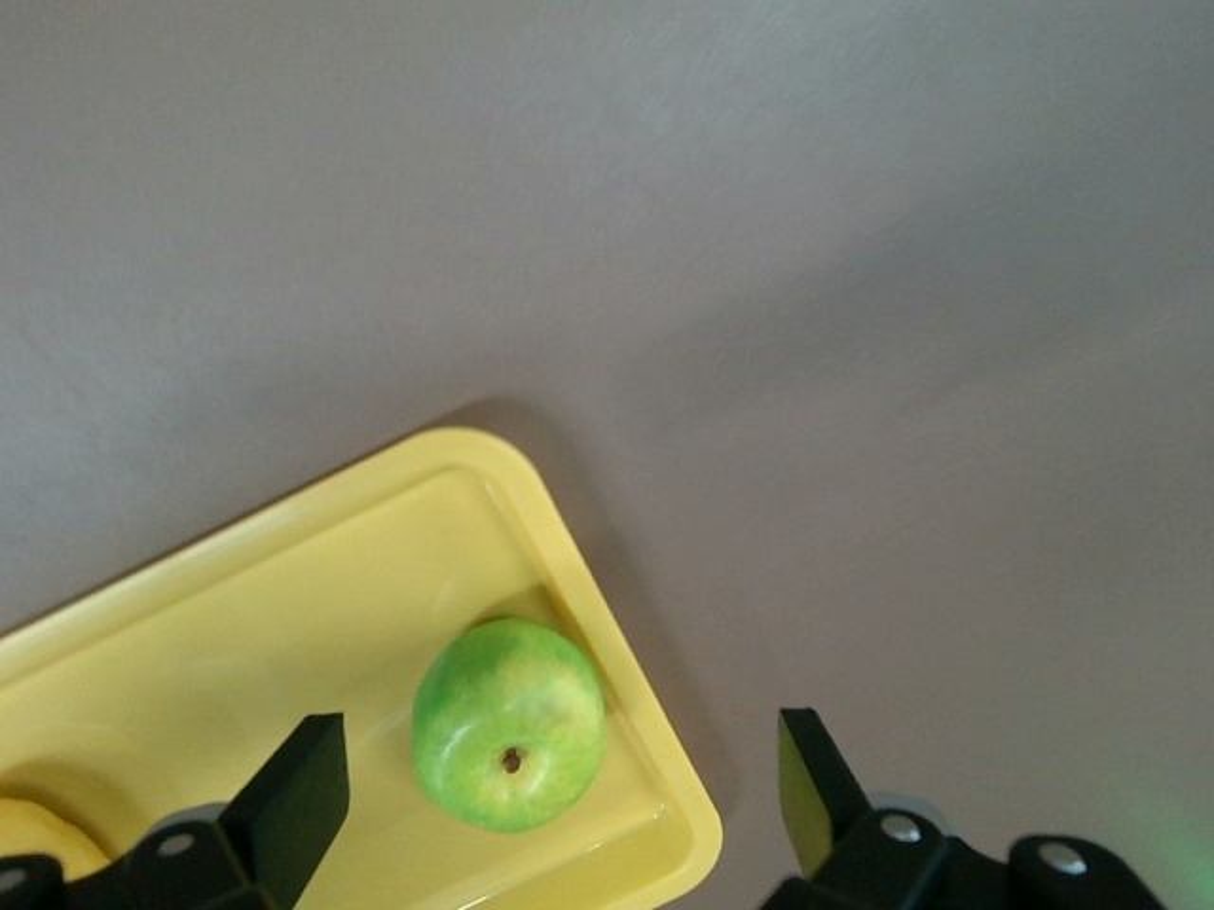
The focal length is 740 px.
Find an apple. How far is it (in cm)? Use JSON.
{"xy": [507, 706], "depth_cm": 27.6}
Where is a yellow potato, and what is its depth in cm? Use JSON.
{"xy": [31, 829], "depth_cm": 30.6}
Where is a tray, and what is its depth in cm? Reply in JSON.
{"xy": [148, 692], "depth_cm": 31.8}
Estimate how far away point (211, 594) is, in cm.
31.1
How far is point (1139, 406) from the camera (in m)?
0.349
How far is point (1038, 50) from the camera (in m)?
0.295
